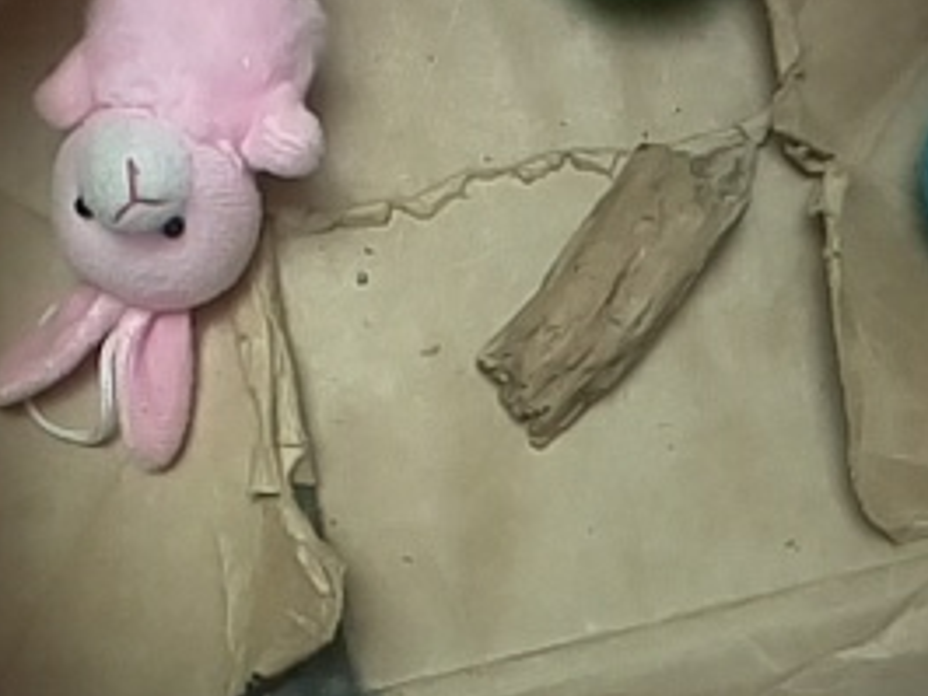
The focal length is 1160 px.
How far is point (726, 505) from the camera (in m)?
0.219
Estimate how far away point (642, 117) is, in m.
0.220
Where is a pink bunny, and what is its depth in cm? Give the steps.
Location: (183, 85)
Edges: (40, 84), (254, 181)
Span in the image = sqrt((254 - 40)^2 + (181 - 84)^2) = 235 px
True span: about 4.2 cm
Distance = focal length * true span / span in the image = 1160 * 4.2 / 235 = 20.7 cm
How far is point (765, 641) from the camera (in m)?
0.217
